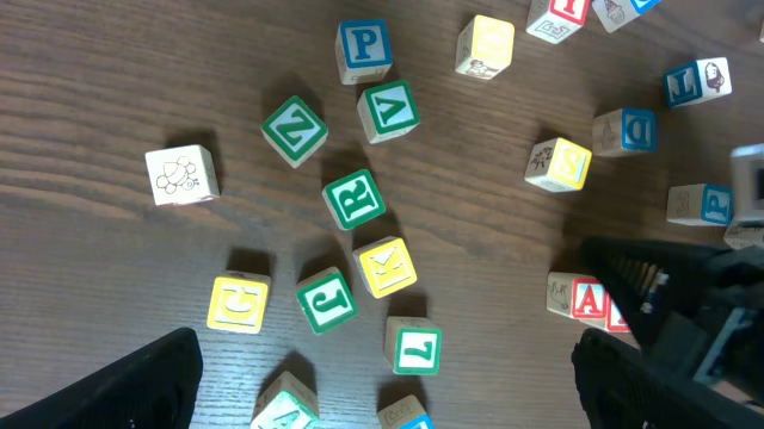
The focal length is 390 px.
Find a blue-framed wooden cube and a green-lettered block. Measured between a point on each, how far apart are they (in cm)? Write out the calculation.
Blue-framed wooden cube: pixel (362, 45), depth ≈ 24.3 cm
Green-lettered block: pixel (351, 194), depth ≈ 24.0 cm
Gap in the image plane ≈ 9.4 cm
Depth gap = 24.3 - 24.0 = 0.3 cm
Distance = √(gap in the image plane² + depth gap²) = √(9.4² + 0.3²) = 9.4 cm
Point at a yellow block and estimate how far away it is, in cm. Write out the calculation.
Pixel: (240, 290)
Opposite edges: (233, 330), (242, 273)
Size in pixels = √((242 - 233)² + (330 - 273)²) = 58 px
Real size ≈ 3.3 cm
Distance from the camera = focal length · real size / size in pixels = 390 · 3.3 / 58 = 22.2 cm
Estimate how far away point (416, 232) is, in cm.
28.0
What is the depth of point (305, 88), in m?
0.264
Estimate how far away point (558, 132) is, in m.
0.306
